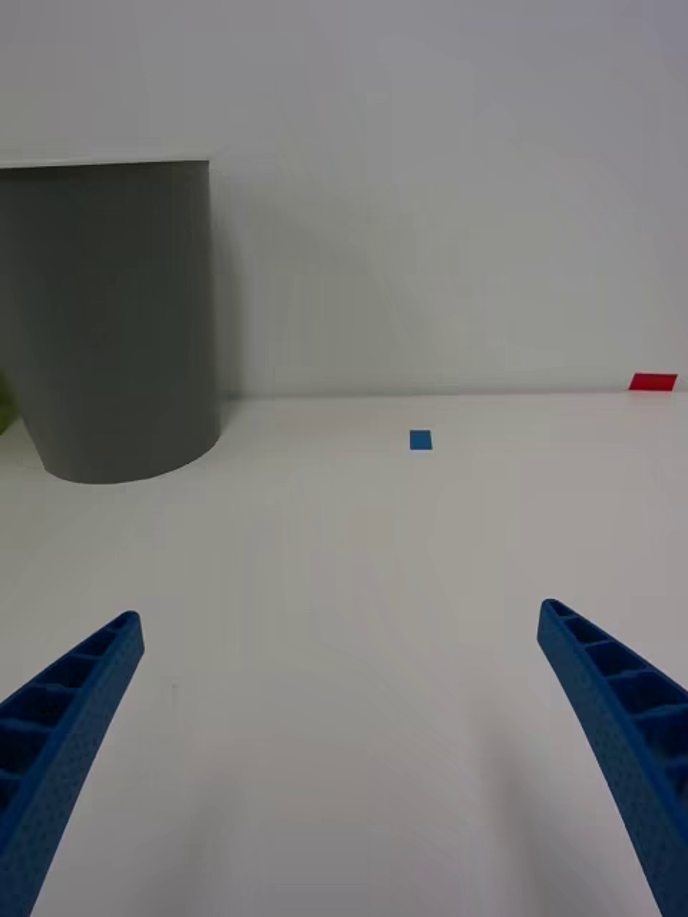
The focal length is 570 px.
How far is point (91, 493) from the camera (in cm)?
43.5
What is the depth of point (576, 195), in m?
0.497
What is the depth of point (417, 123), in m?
0.477
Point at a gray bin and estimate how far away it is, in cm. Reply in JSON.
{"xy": [106, 307], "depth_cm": 38.2}
